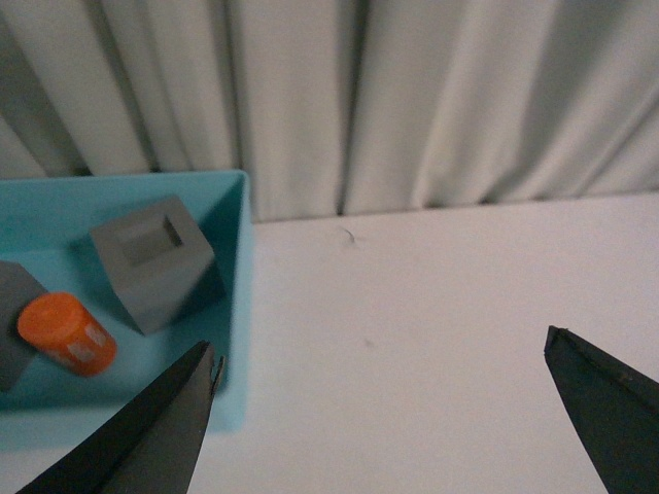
- the orange cylinder at column 56, row 323 L/R: left
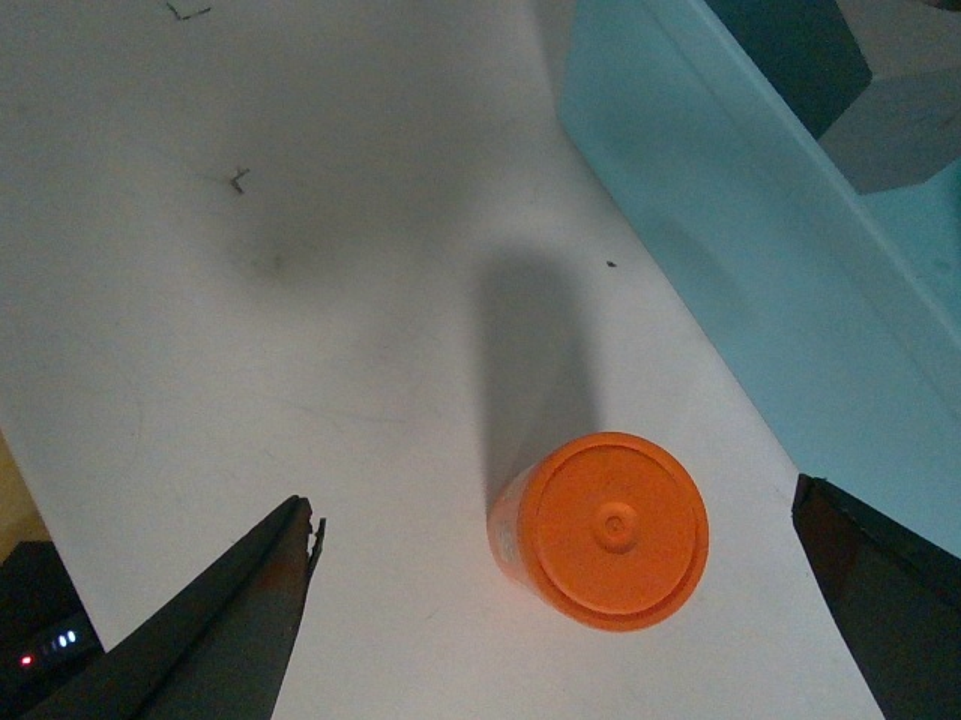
- the orange cylinder at column 598, row 528 L/R: right
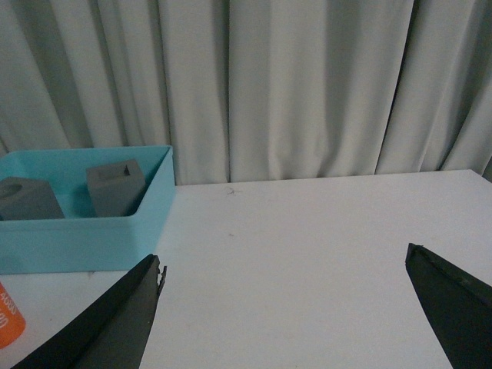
- the orange cylinder at column 12, row 323 L/R: left
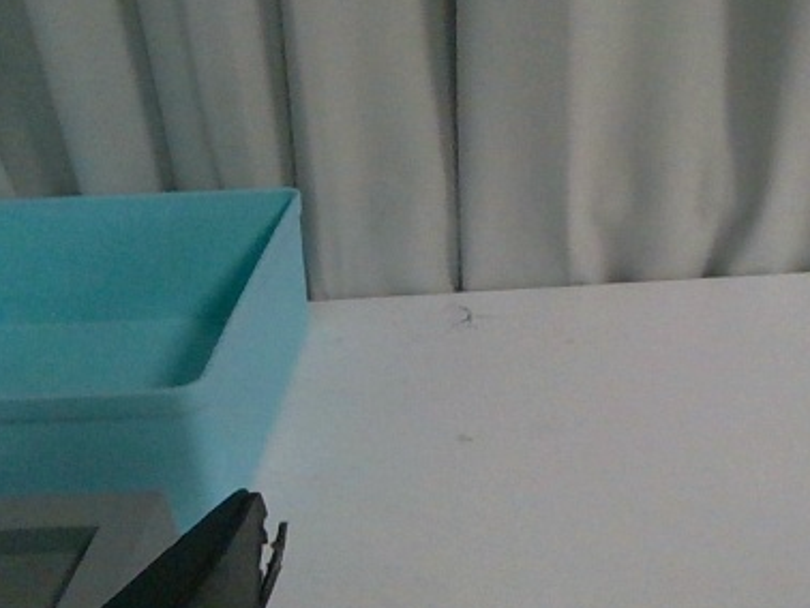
- the square-recess cube at column 13, row 572 L/R: left
